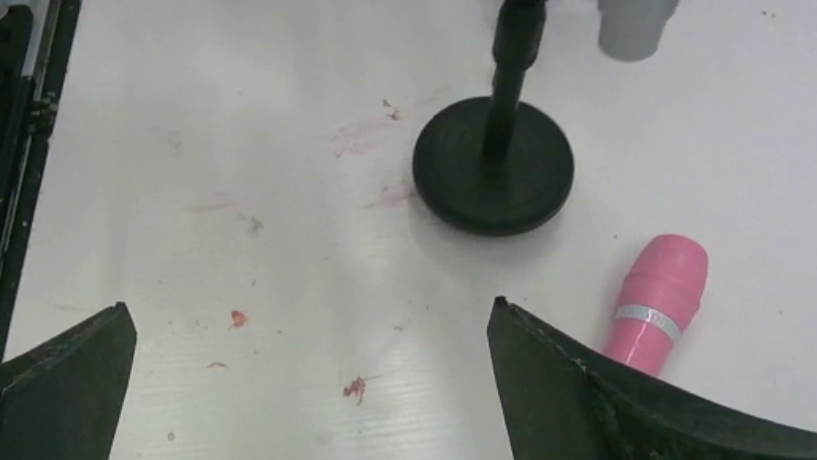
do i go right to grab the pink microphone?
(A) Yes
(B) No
A
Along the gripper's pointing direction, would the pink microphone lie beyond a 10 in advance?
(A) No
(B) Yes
A
